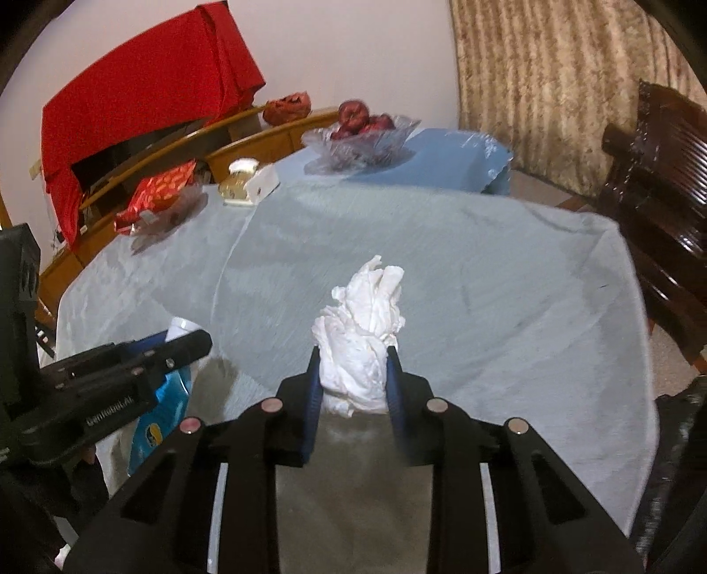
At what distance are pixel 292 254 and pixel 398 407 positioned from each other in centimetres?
27.7

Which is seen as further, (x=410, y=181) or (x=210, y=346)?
(x=410, y=181)

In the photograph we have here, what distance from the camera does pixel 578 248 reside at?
22.5 cm

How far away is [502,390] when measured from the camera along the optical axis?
159 mm

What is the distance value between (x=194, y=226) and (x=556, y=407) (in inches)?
24.77

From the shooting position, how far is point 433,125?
184.6cm

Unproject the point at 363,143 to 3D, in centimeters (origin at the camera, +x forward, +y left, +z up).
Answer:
(45.6, -1.7, 27.4)

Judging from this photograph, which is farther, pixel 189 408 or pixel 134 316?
pixel 134 316

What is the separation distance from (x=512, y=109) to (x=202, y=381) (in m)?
2.278

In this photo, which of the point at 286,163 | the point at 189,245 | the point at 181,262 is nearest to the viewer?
the point at 181,262

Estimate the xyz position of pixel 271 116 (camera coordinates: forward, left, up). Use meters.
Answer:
(1.094, 0.406, 0.850)

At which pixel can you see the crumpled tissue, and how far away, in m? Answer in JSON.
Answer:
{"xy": [360, 336], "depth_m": 0.108}

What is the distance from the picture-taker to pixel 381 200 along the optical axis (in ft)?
1.199

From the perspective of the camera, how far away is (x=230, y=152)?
998mm

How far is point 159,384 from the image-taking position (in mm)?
105

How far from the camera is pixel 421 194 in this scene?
34.5 cm

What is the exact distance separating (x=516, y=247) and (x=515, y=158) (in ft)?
6.577

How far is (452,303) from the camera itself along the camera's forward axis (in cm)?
22.4
